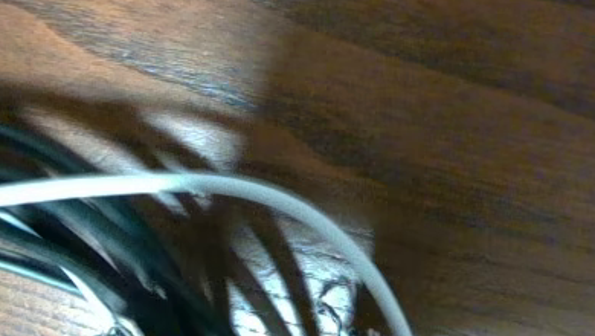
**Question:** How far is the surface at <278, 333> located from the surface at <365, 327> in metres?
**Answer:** 0.018 m

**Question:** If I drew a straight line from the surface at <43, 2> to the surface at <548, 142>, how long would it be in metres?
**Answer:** 0.091 m

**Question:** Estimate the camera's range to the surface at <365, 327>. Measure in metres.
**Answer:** 0.099 m

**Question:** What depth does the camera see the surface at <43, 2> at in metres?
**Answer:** 0.088 m

